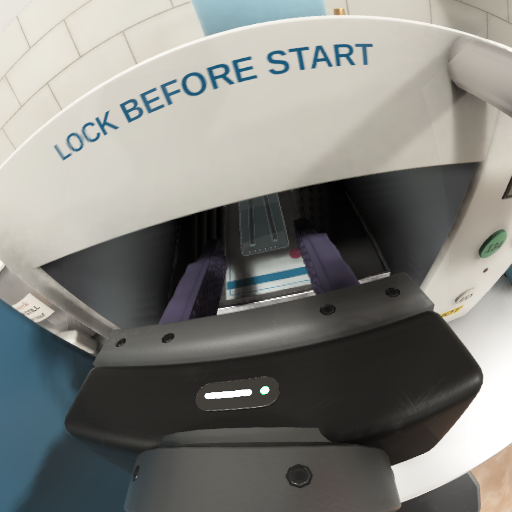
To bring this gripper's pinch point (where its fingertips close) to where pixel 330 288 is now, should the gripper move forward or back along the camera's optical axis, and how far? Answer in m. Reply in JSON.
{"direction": "back", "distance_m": 0.092}

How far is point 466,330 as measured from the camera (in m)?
0.217

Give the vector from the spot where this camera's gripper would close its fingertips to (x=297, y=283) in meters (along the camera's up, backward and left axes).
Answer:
(-0.033, -0.016, -0.032)

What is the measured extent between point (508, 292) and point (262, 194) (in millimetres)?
399

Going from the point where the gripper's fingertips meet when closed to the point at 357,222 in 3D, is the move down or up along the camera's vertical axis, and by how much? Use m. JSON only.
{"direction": "up", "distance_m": 0.023}

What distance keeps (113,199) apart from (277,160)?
53 mm

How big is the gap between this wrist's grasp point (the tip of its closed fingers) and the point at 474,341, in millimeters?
292

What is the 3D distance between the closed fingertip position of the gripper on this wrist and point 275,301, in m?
0.048

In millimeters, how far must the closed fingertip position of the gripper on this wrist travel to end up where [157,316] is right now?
112

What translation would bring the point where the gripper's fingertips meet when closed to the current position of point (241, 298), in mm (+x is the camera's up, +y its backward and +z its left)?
(-46, -21, 15)

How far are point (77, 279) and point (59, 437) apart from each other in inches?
3.64

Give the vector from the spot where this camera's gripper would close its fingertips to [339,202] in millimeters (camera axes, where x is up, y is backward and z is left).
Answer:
(48, -65, -88)

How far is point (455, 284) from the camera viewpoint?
0.474ft

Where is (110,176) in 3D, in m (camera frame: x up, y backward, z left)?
(0.024, -0.062, 0.044)

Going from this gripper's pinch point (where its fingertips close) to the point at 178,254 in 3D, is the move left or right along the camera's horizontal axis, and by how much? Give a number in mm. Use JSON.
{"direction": "left", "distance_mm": 87}

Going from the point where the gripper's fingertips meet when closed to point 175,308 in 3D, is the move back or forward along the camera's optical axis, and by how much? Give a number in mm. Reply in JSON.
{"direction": "back", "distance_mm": 78}

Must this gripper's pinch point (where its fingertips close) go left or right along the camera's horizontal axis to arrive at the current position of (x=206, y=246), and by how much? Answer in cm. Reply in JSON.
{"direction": "left", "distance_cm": 3.8}

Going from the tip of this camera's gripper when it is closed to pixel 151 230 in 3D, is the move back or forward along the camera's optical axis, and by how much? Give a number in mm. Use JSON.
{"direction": "forward", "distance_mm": 39}

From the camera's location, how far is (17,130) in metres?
0.331

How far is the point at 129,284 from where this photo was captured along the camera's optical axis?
173 millimetres
